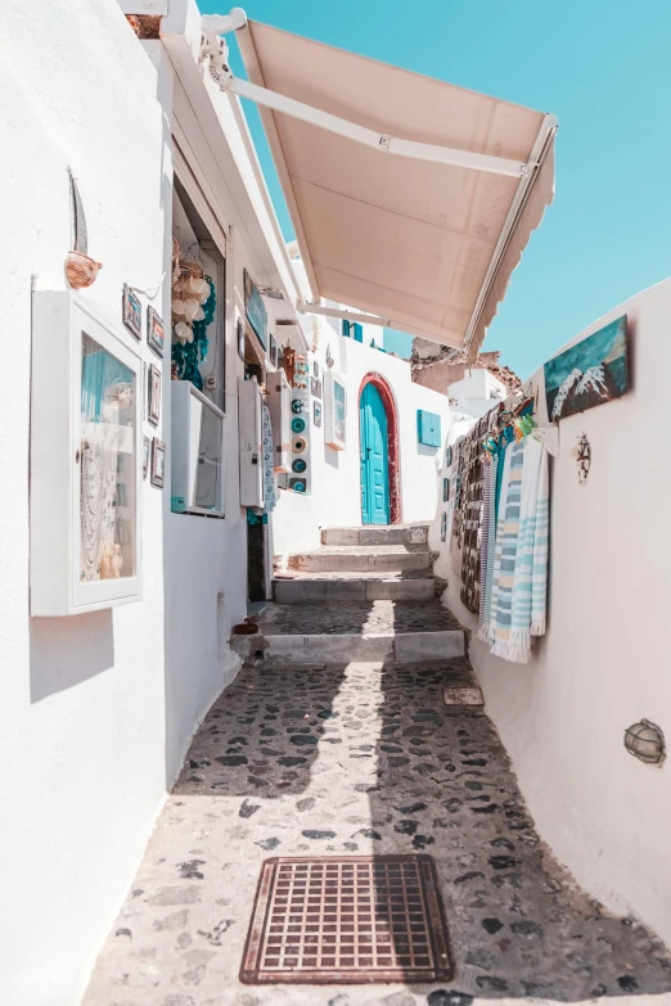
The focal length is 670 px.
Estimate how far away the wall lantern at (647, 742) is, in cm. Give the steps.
Opposite edges: (645, 718), (645, 764)
True size ≈ 13.6 cm
Size in pixels = 764 − 718 = 46 px
Depth = focal length × true size / size in pixels = 670 × 13.6 / 46 = 198.1 cm
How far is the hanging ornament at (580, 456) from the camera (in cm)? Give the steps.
Opposite edges: (582, 433), (581, 484)
True size ≈ 19.5 cm
Size in pixels = √((582 − 581)² + (484 − 433)²) = 51 px
Depth = focal length × true size / size in pixels = 670 × 19.5 / 51 = 256.2 cm
